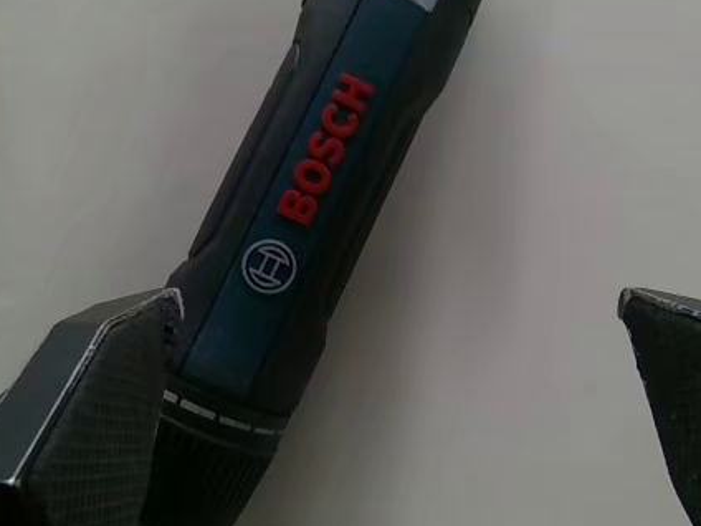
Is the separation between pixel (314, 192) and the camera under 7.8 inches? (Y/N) Y
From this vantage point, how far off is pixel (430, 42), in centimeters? Pixel (430, 42) sits about 14.8 centimeters away.
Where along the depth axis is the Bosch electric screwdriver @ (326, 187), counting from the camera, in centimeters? 14.1 centimeters from the camera.
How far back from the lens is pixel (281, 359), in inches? Depth: 5.5 inches.
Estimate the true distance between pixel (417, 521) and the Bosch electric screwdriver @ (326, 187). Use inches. Straight line: 3.6 inches.
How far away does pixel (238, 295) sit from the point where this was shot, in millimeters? Roughly 135 millimeters.
